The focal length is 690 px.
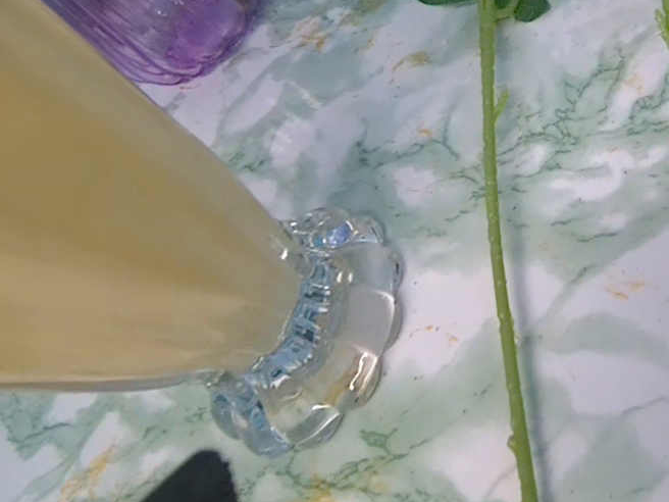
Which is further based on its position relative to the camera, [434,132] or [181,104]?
[181,104]

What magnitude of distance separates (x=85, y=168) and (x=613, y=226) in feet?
0.54

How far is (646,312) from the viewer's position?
218mm

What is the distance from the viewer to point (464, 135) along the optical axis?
29.3cm

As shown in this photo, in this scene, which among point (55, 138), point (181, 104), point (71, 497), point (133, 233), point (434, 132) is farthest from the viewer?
point (181, 104)

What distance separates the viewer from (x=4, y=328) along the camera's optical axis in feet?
0.64

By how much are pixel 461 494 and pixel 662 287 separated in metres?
0.09

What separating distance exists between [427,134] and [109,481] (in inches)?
7.32

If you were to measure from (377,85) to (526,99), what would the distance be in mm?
85

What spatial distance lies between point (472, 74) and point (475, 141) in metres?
0.03

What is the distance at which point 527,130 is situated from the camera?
27.3cm

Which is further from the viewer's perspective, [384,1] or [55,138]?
[384,1]

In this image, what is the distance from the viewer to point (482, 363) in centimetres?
25.1

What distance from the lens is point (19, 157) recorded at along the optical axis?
0.576 feet

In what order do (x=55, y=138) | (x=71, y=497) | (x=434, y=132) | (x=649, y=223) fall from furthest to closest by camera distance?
1. (x=71, y=497)
2. (x=434, y=132)
3. (x=649, y=223)
4. (x=55, y=138)

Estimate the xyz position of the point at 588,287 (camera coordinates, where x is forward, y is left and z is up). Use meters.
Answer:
(0.234, -0.089, -0.013)

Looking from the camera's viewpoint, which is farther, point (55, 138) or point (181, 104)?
point (181, 104)

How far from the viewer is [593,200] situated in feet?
0.80

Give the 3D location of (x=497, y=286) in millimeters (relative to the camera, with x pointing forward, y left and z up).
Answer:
(246, -59, -12)

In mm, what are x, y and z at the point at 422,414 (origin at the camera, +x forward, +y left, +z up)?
(259, -34, -53)

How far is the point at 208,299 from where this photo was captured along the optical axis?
0.762 ft

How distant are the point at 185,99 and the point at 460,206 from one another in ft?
0.69

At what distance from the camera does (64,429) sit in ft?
1.22
